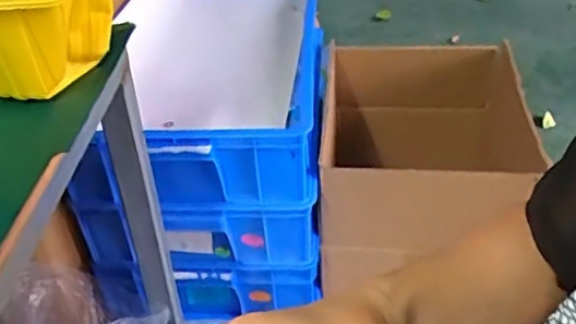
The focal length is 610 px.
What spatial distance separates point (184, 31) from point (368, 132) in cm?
52.3

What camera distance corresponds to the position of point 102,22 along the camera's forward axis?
0.621m

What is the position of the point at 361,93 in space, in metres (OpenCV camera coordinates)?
(0.165, -0.154, 1.376)

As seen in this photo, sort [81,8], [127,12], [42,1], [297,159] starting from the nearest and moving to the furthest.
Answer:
[42,1]
[81,8]
[297,159]
[127,12]

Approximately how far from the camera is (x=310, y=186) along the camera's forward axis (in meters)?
0.952

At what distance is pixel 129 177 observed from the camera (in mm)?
881

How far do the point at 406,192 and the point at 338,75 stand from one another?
1.362 ft

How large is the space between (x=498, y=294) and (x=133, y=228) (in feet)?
2.192

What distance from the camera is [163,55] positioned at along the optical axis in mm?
1188

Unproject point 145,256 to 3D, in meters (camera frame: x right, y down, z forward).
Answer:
(-0.219, 0.146, 0.943)

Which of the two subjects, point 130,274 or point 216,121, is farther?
point 216,121

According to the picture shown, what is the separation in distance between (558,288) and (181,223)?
0.700 meters

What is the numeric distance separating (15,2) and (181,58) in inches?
28.20

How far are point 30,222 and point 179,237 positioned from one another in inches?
21.87

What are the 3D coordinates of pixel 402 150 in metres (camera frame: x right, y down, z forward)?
(0.269, -0.028, 1.449)

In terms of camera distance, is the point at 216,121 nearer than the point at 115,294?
No

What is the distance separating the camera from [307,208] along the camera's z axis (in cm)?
95.0

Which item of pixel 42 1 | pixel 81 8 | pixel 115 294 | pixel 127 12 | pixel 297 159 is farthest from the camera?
pixel 127 12

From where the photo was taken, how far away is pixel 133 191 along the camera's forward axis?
2.927 ft

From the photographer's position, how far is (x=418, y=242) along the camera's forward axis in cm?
101.1

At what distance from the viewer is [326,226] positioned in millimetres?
1070

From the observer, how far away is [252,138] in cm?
87.2

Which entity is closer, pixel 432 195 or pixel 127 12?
pixel 432 195
